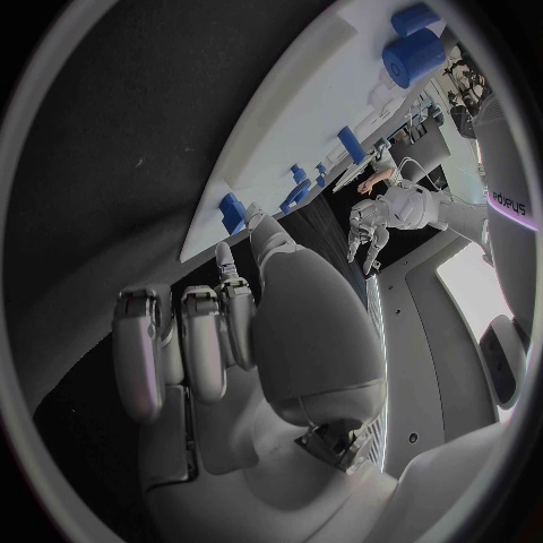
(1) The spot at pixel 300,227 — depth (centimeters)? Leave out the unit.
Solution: 128.1
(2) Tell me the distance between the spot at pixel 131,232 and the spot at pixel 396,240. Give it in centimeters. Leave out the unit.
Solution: 382.8
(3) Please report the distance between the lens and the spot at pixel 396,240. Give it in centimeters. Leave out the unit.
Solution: 255.4
